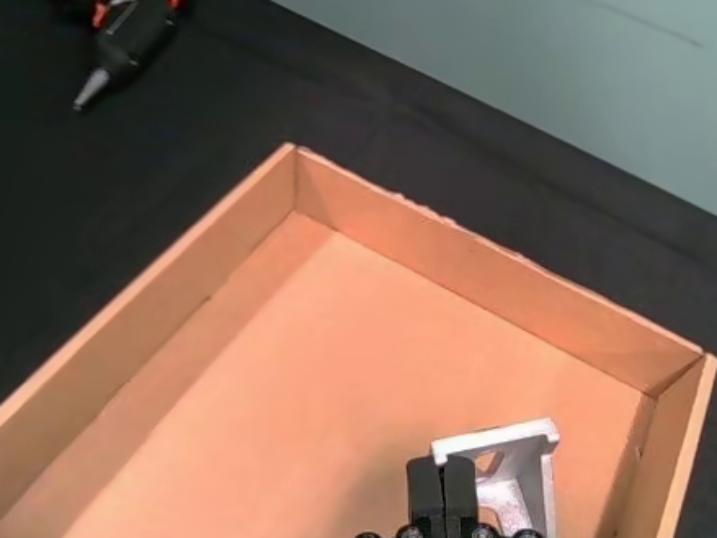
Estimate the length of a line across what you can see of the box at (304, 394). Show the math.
Physical span ≈ 24.0 cm
Edge pixels: (12, 394), (709, 394)
Apparent span = 709 − 12 = 697 px
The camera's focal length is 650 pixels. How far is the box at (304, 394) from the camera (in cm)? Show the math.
Distance = focal length × physical span / apparent span = 650 × 24.0 / 697 = 22.4 cm
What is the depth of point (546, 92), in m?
0.677
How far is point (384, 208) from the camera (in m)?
0.284
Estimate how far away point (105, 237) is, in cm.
29.4
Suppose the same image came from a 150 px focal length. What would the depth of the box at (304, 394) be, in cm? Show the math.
Distance = focal length × physical span / apparent span = 150 × 24.0 / 697 = 5.2 cm
